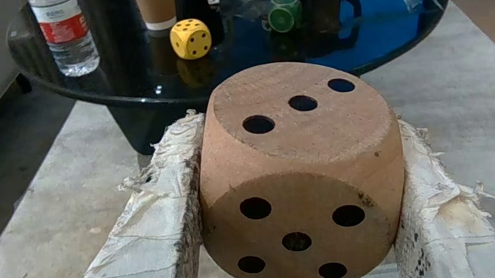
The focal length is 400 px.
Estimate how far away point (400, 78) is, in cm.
134.0
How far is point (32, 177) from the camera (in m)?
1.133
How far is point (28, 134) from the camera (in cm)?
128.0
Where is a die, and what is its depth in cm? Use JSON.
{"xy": [192, 43], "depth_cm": 64.0}
